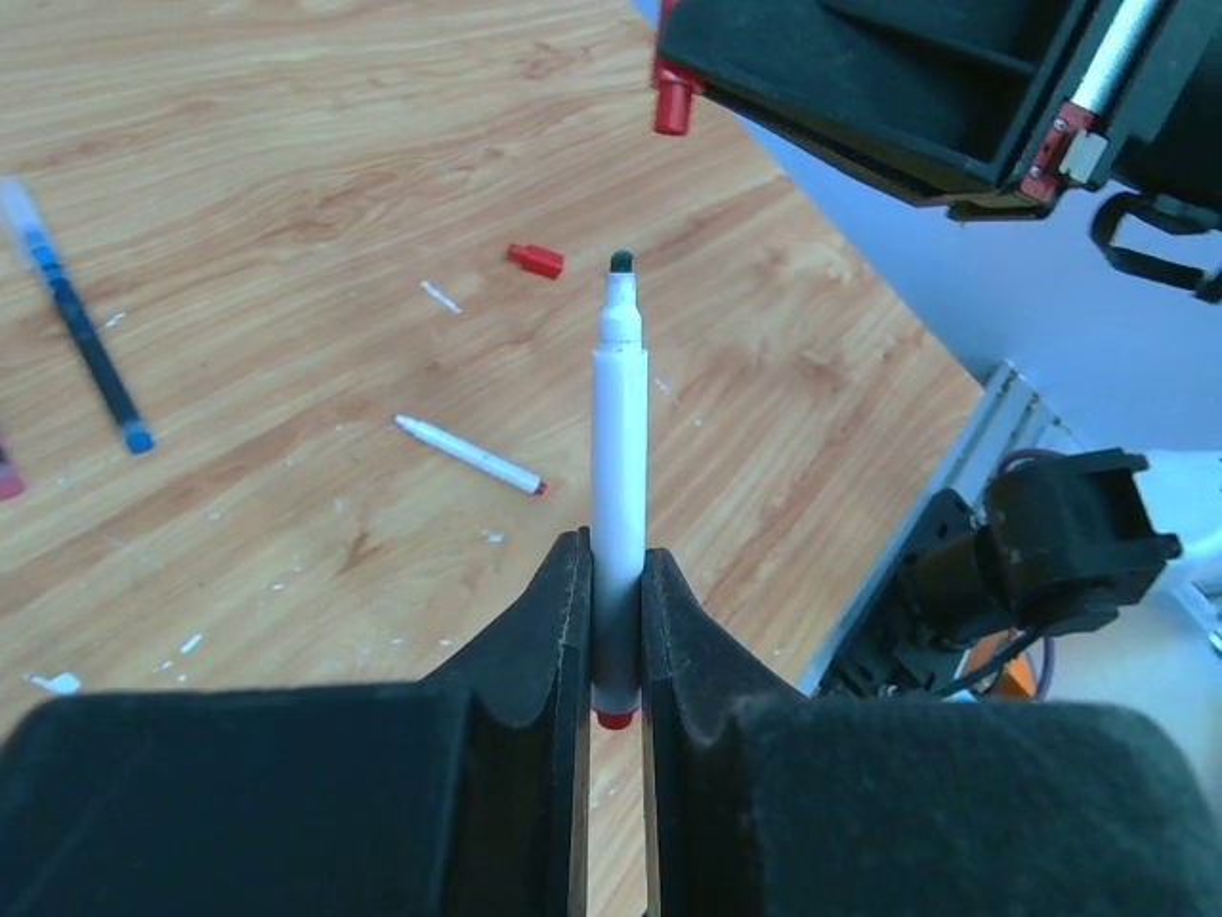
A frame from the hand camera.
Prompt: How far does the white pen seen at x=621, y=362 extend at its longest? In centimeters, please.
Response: 7.9

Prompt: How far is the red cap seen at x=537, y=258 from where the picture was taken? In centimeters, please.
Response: 45.1

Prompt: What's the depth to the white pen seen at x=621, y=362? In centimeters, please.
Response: 11.5

